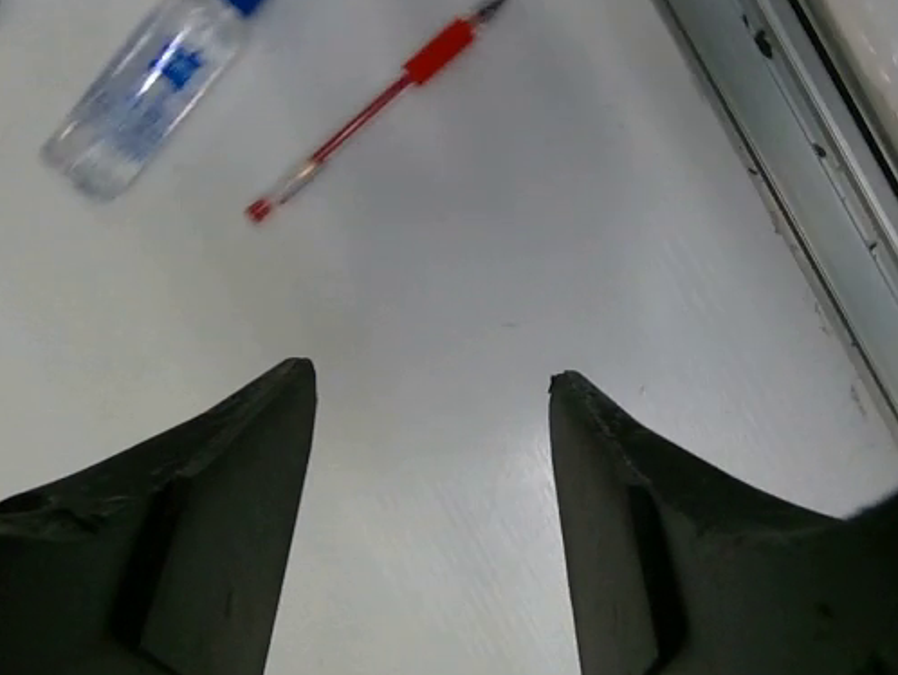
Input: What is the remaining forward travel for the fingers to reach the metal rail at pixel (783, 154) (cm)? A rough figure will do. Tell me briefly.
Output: Estimated 14 cm.
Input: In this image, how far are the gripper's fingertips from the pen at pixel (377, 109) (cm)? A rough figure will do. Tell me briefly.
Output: Estimated at 16 cm.
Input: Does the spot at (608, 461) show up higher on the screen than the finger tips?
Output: No.
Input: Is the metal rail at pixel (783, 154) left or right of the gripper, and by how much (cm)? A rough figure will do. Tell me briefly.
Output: Estimate: 13 cm to the right.
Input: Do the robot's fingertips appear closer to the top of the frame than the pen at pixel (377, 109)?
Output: No.
